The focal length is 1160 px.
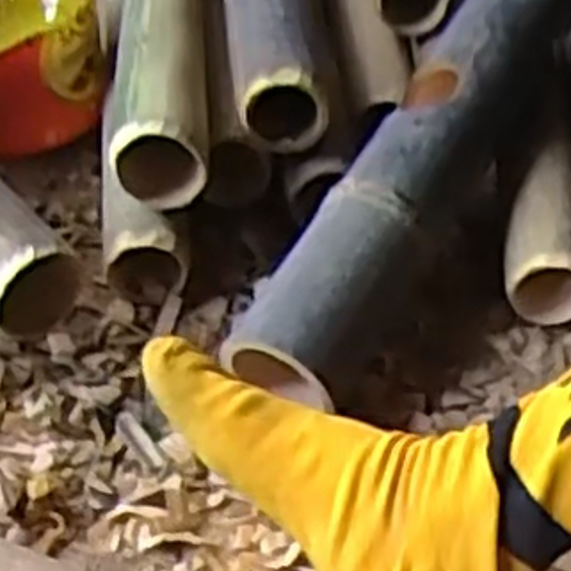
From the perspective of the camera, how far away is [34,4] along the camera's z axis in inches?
34.91

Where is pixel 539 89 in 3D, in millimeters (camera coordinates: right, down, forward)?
(173, -132, 790)

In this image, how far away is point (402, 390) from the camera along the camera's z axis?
668 mm

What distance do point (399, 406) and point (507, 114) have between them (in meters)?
0.242

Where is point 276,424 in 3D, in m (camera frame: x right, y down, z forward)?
(-0.004, 0.066, 0.548)

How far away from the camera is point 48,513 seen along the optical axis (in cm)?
58.8

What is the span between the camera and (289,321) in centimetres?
60.6

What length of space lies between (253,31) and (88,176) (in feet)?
0.527

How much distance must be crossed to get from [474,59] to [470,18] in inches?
1.09

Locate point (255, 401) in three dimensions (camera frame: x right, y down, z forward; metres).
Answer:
(-0.015, 0.056, 0.561)

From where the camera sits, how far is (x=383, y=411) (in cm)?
65.4

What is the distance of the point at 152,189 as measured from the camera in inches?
27.30

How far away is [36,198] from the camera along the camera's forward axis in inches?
31.99

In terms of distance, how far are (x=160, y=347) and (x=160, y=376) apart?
0.018 metres

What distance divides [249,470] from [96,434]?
11.7 centimetres

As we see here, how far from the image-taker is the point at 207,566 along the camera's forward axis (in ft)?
1.898

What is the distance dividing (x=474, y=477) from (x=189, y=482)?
17.3 cm

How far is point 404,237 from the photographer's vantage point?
0.656 m
